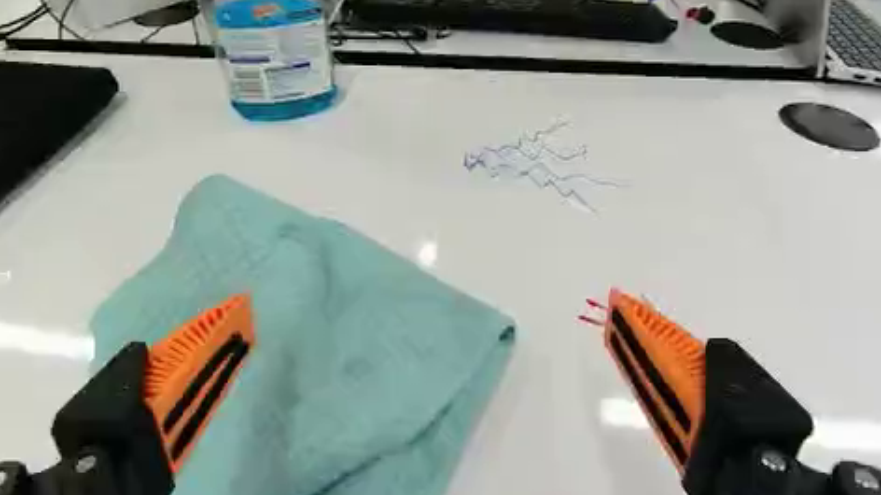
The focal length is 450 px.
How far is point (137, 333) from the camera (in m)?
0.26
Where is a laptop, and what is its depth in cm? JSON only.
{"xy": [861, 40], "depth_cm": 57.8}
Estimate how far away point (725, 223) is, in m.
0.36
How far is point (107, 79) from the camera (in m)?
0.47
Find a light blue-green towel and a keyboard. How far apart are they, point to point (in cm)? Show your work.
Light blue-green towel: at (318, 473), depth ~ 20.3 cm
Keyboard: at (383, 2), depth ~ 61.5 cm
Difference across the image ~ 40.3 cm
Depth difference = 61.5 - 20.3 = 41.2 cm
Distance = sqrt(difference across the image**2 + depth difference**2) = sqrt(40.3**2 + 41.2**2) = 57.6 cm
